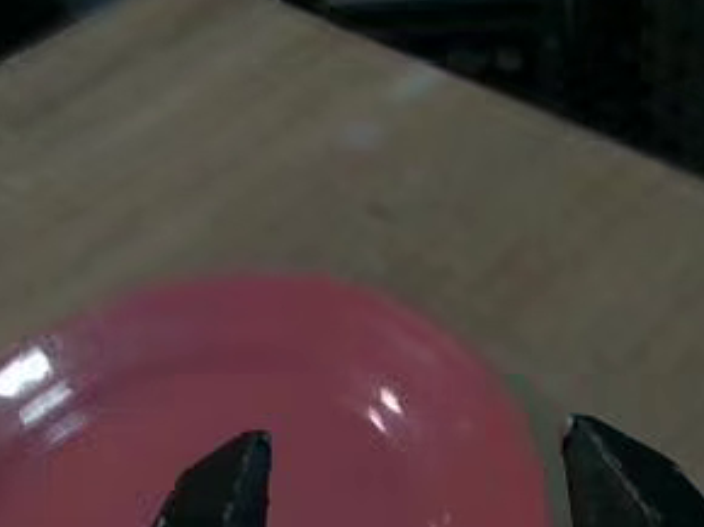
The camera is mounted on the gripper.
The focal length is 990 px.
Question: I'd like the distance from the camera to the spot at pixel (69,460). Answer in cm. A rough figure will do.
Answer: 32 cm.

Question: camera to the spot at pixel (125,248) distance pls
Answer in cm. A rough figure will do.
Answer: 42 cm.

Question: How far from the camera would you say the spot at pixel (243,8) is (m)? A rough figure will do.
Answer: 0.56 m.

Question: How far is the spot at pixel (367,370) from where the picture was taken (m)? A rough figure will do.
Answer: 0.34 m.

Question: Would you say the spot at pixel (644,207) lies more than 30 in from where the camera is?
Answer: No.

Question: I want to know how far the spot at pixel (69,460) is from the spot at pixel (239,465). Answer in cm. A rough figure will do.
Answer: 24 cm.

